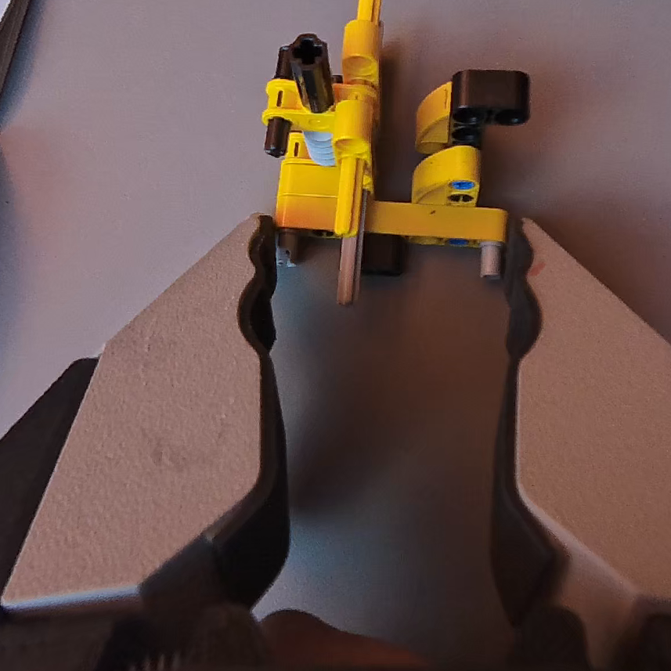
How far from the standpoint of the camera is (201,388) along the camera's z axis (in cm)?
9.0

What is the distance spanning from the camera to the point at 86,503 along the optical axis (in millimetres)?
76

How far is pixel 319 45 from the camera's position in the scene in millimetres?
114

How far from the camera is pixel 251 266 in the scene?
11.3 cm

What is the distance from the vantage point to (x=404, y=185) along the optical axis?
154 mm

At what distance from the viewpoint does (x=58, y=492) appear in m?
0.077

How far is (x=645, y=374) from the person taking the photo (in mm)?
86

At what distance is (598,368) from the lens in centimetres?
8.7
